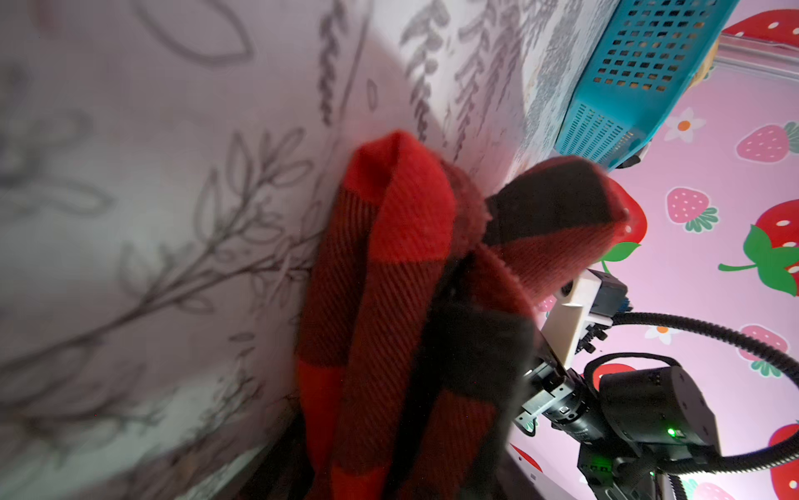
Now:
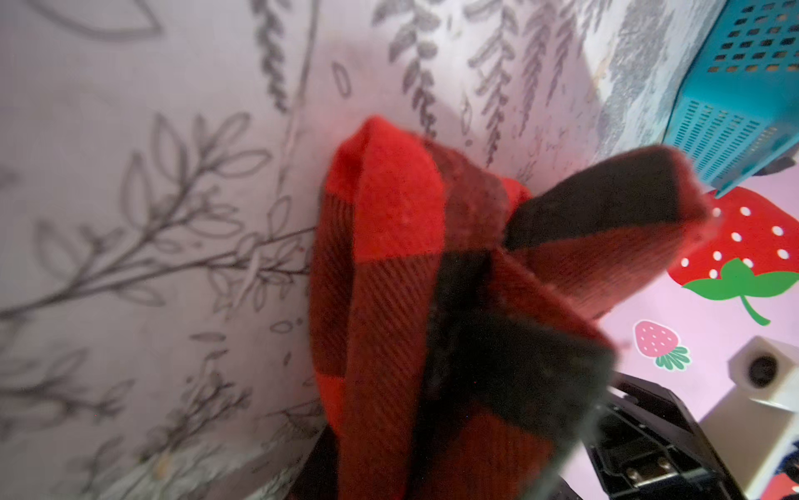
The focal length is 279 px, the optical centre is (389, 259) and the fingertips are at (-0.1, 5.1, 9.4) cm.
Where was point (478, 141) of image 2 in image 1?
[451, 142]
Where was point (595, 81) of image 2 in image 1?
[528, 88]
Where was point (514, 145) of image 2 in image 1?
[472, 143]
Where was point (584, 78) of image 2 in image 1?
[521, 85]
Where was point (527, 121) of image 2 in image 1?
[483, 124]
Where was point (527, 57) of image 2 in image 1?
[491, 70]
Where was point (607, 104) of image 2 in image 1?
[532, 106]
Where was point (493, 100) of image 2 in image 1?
[465, 107]
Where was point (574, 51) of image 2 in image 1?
[519, 64]
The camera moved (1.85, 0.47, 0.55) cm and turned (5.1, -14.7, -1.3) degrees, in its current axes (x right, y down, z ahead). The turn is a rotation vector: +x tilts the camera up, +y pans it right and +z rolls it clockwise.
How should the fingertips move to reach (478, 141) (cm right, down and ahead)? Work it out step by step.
Match in image 1: (451, 142)
Lens distortion: small
Without the rotation = (451, 142) rotated by (-5.1, 14.7, 1.3) degrees = (532, 163)
Parallax in x = 532 - 478 = 54 px
Pixels from centre = 532 - 389 = 143 px
Depth = (focal length * move right - pixels from centre * move ahead) / parallax = (279 * 1.85 - 143 * 0.55) / 54 = (516.15 - 78.65) / 54 = 437.5 / 54 = 8.1 cm
Right of the camera ≈ 2.6 cm
Down from the camera ≈ -3.2 cm
Offset = (right, down, depth) - fingertips = (2.6, -3.2, 8.1) - (-0.1, 5.1, 9.4) = (2.7, -8.3, -1.3) cm
Between the fingers? no
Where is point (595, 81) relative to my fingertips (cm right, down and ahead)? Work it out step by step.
Match in image 1: (528, 88)
Lens distortion: small
Without the rotation = (528, 88) rotated by (-5.1, 14.7, 1.3) degrees = (626, 98)
Parallax in x = 626 - 595 = 31 px
Pixels from centre = 626 - 389 = 237 px
Depth = (focal length * move right - pixels from centre * move ahead) / parallax = (279 * 1.85 - 237 * 0.55) / 31 = (516.15 - 130.35) / 31 = 385.8 / 31 = 12.4 cm
Right of the camera ≈ 9.2 cm
Down from the camera ≈ -7.4 cm
Offset = (right, down, depth) - fingertips = (9.2, -7.4, 12.4) - (-0.1, 5.1, 9.4) = (9.3, -12.5, 3.0) cm
Between the fingers? no
